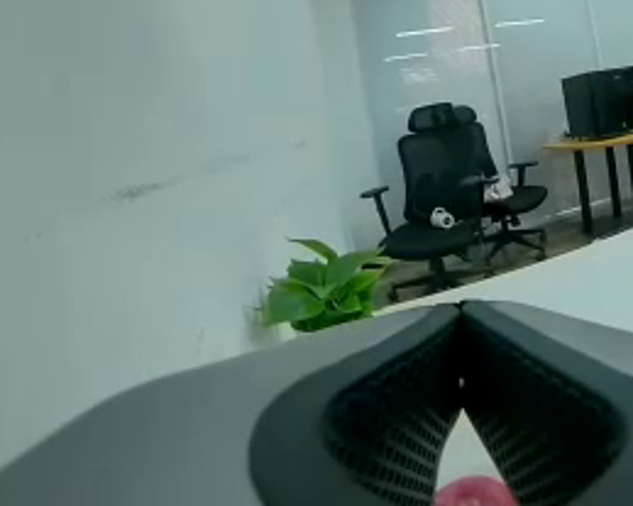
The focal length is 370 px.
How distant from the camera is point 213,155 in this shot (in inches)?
17.72

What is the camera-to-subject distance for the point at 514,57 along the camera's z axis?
7.758ft

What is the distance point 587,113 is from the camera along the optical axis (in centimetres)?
186.3

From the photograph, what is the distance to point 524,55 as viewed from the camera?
234.7 centimetres

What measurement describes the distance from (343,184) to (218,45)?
239.5 centimetres

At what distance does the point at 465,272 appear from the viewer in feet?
7.405

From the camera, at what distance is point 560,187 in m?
2.659

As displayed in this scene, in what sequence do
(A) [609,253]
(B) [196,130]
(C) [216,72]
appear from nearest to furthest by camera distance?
(B) [196,130] < (C) [216,72] < (A) [609,253]

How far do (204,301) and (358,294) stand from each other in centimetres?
19.0

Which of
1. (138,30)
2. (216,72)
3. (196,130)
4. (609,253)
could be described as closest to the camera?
(138,30)

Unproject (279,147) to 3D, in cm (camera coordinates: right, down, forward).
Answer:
(-8.6, -22.3, 80.6)

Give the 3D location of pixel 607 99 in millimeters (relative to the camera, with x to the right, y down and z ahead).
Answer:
(1873, -928, 1743)

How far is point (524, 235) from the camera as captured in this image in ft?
7.993

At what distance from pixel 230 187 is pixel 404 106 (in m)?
2.457

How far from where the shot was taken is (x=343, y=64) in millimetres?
2529

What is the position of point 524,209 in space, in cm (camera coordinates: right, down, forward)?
(131.6, -22.9, 212.2)

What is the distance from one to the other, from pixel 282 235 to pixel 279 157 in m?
0.184

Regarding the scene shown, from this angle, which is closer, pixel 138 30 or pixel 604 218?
pixel 138 30

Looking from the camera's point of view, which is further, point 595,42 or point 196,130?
point 595,42

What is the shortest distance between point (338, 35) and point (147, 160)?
2.644 m

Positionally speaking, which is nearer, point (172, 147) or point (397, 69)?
point (172, 147)

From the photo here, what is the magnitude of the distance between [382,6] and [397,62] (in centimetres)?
46.8

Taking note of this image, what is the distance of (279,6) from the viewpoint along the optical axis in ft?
3.159
